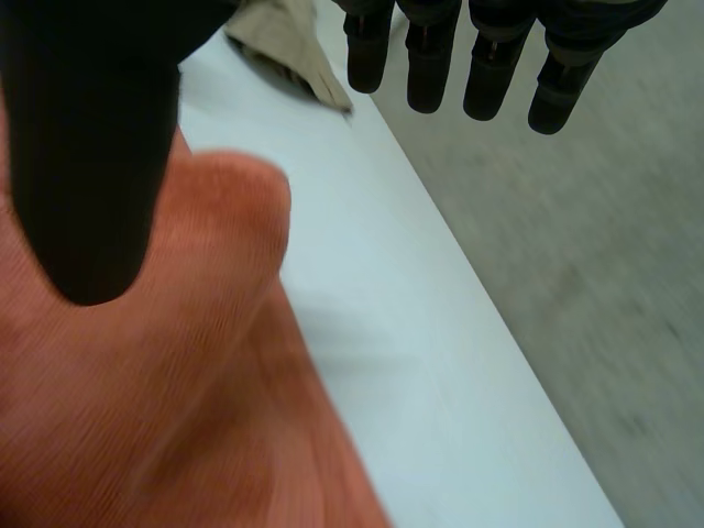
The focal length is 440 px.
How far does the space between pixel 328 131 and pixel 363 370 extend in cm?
36.0

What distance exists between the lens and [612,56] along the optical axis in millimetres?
584

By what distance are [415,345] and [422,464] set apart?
0.379 ft

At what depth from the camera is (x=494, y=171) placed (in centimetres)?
67.6

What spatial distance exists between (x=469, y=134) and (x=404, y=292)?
1.258ft

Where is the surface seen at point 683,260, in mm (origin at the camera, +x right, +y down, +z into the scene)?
(391, 0, 500)

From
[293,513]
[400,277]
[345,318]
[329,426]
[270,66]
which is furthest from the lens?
[270,66]

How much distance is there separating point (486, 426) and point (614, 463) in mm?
236

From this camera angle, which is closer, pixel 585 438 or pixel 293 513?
pixel 293 513

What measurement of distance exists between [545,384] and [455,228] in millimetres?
269

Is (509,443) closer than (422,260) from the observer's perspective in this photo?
Yes

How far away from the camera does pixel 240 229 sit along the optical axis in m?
0.204

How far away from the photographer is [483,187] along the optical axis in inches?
26.98

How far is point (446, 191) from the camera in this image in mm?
730

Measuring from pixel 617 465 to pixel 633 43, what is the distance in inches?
21.25

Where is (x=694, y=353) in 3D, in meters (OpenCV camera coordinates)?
(0.389, 0.105, 0.482)

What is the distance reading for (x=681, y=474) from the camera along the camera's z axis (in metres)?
0.474

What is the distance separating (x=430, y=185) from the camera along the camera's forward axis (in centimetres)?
75.2

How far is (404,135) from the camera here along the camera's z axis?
81.0 centimetres

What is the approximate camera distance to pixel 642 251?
529mm

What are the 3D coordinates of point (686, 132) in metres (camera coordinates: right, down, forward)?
(0.407, -0.154, 0.516)

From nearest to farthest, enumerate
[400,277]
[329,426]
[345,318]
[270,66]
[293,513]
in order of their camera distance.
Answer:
[293,513], [329,426], [345,318], [400,277], [270,66]

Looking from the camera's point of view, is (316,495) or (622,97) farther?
(622,97)
